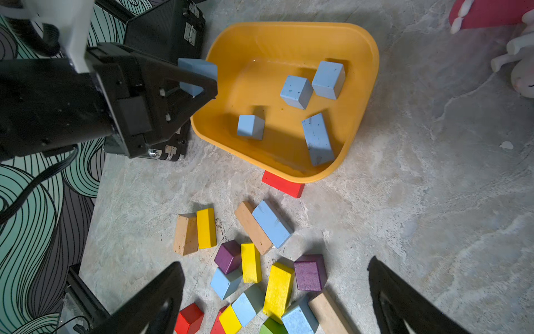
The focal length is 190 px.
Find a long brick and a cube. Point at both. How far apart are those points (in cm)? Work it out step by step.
Long brick: pixel (318, 139), depth ≈ 24.1 cm
Cube: pixel (297, 91), depth ≈ 24.6 cm
Offset across the image ≈ 6.5 cm
Depth offset = 24.6 − 24.1 = 0.5 cm
Total distance = √(offset across the image² + depth offset²) = √(6.5² + 0.5²) = 6.5 cm
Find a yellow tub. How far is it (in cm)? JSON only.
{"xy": [372, 57], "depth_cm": 18.5}
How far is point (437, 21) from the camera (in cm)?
21.3
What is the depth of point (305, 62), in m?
0.277
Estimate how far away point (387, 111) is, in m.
0.225
